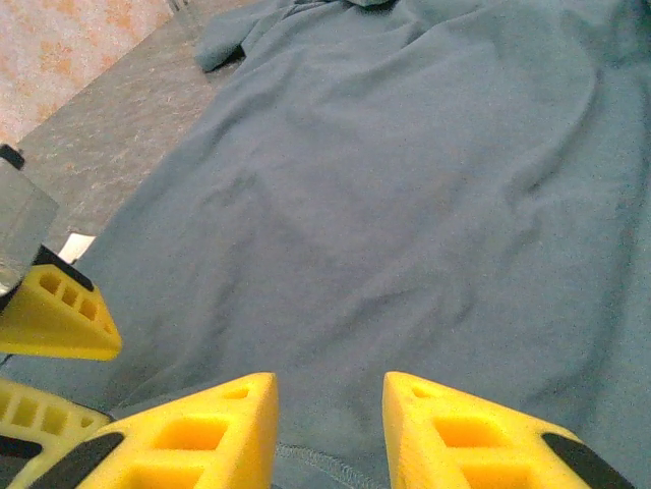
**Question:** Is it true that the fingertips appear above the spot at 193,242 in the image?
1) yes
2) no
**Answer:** 2) no

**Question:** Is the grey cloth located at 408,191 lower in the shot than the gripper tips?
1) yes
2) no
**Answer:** 2) no

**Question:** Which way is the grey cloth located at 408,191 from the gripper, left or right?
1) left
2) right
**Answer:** 2) right

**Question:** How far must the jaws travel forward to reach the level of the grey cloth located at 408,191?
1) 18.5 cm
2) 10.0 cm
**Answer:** 1) 18.5 cm

